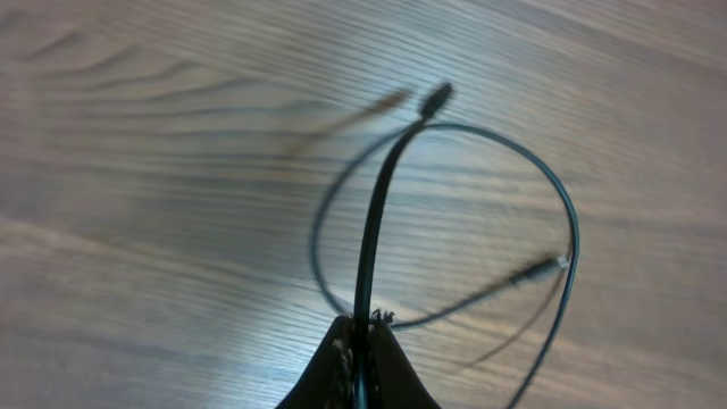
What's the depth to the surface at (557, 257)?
10.6 inches
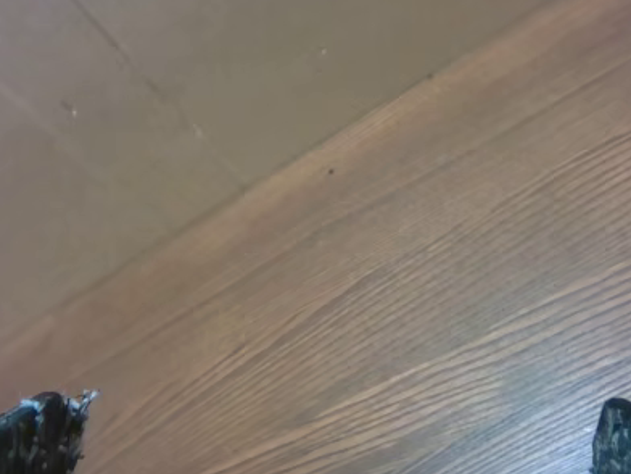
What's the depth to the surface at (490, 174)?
21.2 inches
